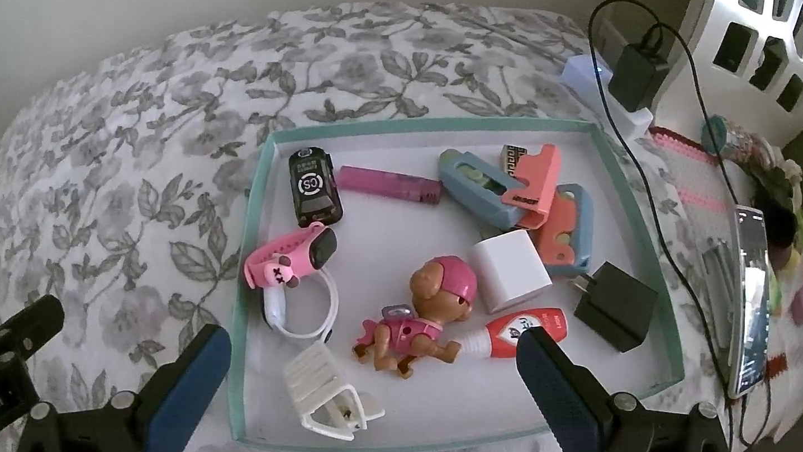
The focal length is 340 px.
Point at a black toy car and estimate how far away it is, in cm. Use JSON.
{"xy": [316, 197], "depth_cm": 23.2}
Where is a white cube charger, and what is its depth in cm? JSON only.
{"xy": [508, 267], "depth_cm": 19.7}
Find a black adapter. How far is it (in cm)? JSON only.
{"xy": [617, 305], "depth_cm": 17.6}
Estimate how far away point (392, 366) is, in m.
0.177
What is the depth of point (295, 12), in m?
0.452
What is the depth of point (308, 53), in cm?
37.9
